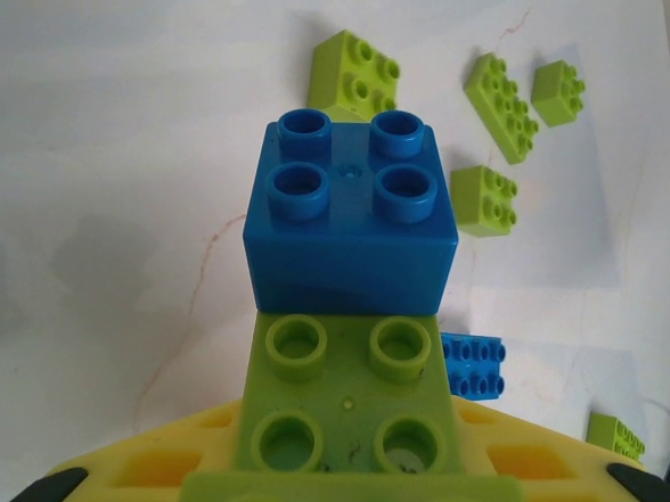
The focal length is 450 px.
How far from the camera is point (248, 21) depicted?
0.163 m

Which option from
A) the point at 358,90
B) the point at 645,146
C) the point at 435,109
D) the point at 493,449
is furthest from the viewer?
the point at 645,146

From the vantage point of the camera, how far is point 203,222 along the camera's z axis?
5.78 inches

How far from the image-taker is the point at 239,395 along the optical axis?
0.499 feet

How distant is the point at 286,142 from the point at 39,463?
0.350 feet

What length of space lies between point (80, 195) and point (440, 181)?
0.101 m

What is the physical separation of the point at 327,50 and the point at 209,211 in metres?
0.081

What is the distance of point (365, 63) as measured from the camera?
6.72 inches

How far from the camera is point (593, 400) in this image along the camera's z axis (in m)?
0.360

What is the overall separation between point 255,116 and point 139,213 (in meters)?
0.056

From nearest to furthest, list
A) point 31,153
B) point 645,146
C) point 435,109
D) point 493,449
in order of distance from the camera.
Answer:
point 493,449, point 31,153, point 435,109, point 645,146

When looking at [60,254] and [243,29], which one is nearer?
[60,254]

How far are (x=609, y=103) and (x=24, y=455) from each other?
49.7cm

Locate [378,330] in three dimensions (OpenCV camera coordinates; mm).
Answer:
(7, 12, 68)

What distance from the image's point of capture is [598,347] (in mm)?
373

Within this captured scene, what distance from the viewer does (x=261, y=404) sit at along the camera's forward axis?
6.4 centimetres

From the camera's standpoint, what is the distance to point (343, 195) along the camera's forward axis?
69 millimetres

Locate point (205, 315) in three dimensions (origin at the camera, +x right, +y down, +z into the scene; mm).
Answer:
(-42, 21, 146)

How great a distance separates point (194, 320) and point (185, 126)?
0.205 ft

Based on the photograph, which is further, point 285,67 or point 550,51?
point 550,51

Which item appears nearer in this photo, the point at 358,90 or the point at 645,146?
the point at 358,90

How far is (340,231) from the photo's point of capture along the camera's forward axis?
0.065 meters

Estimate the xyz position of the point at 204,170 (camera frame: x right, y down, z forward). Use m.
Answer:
(-0.043, -0.027, 0.148)
